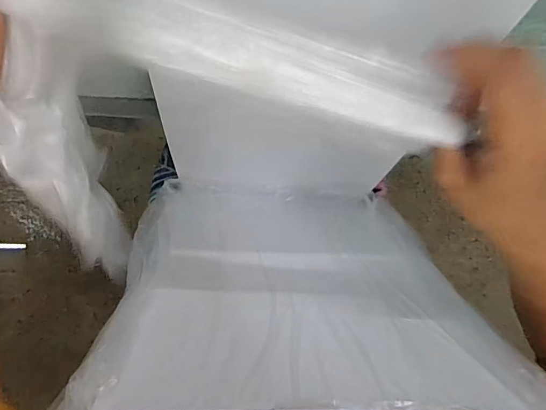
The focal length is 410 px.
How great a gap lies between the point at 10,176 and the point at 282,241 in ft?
0.824

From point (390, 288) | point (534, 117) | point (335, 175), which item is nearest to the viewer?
point (534, 117)

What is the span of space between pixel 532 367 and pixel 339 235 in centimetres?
22.5

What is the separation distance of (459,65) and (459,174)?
0.059 m

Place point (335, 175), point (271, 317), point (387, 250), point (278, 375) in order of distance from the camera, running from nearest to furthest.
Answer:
point (278, 375) < point (271, 317) < point (387, 250) < point (335, 175)

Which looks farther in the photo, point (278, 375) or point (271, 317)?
point (271, 317)

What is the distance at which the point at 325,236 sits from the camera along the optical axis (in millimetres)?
450

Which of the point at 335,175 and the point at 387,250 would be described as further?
the point at 335,175

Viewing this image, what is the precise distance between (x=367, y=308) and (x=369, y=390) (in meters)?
0.089

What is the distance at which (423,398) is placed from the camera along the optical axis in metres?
0.233

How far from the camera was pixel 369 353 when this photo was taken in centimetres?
27.2

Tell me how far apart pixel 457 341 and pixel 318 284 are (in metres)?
0.112

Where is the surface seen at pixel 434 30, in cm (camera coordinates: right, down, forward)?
(10.0, -10.8, 26.8)

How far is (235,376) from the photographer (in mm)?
245

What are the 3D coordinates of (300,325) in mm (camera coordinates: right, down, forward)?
(19, 87, 296)

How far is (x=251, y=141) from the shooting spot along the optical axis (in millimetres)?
517

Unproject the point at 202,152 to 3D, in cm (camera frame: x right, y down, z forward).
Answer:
(-8.8, -6.5, 51.1)

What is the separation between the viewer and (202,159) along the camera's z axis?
514mm

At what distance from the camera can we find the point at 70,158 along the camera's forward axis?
0.303m

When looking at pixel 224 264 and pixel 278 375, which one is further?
pixel 224 264

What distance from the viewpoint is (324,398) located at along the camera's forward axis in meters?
0.228

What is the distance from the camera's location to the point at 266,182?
537 mm

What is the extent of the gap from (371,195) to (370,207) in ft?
0.064
